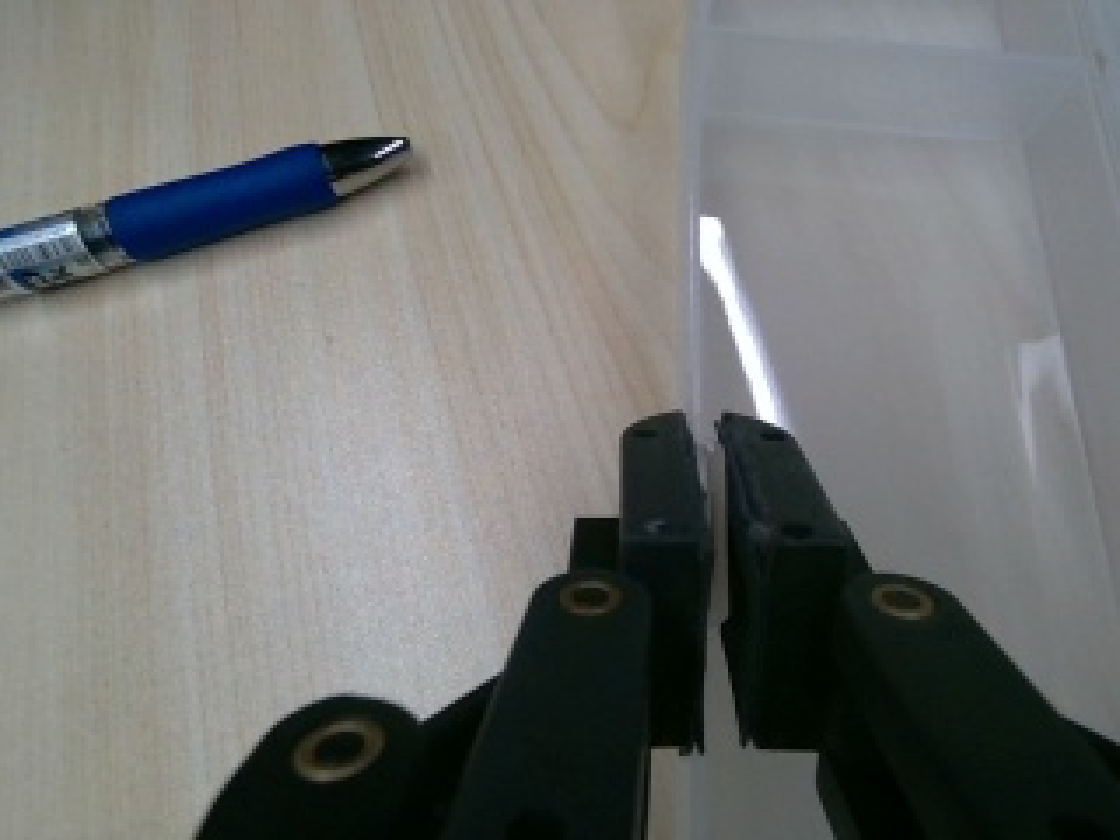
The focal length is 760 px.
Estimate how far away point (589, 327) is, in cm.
13.6
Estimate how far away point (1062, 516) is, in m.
0.12
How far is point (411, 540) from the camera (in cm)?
12.2
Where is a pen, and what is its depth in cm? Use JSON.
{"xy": [145, 225], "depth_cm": 13.6}
